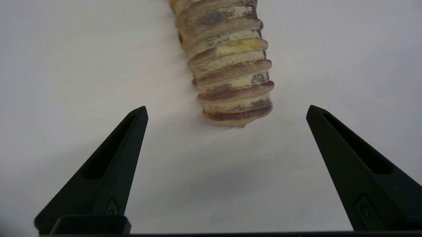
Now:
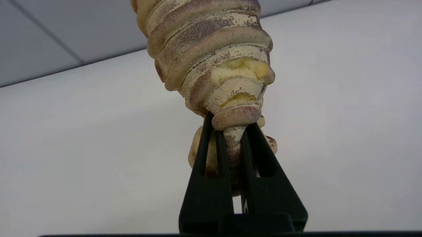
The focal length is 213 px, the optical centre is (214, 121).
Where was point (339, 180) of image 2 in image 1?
[303, 120]
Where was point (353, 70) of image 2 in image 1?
out of view
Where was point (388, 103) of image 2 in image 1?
[390, 12]
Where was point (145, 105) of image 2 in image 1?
out of view
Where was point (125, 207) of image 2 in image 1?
out of view
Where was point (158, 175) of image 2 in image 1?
[20, 109]
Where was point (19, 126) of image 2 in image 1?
out of view
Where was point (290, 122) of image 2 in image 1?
hidden
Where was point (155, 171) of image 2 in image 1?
[14, 101]
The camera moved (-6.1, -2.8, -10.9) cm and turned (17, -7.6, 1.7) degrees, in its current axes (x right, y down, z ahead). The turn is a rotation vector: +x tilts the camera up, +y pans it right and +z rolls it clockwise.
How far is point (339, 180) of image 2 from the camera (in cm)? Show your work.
Same point in image 1: (303, 120)
Lens distortion: small
Without the rotation = (303, 120) rotated by (-17, 7.6, -1.7) degrees = (344, 184)
Parallax in x = 344 - 339 = 5 px, too small to triangulate
Estimated depth ≈ 30.1 cm
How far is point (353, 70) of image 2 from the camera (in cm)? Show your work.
Same point in image 1: out of view, so can't triangulate
Estimated depth ≈ 34.8 cm
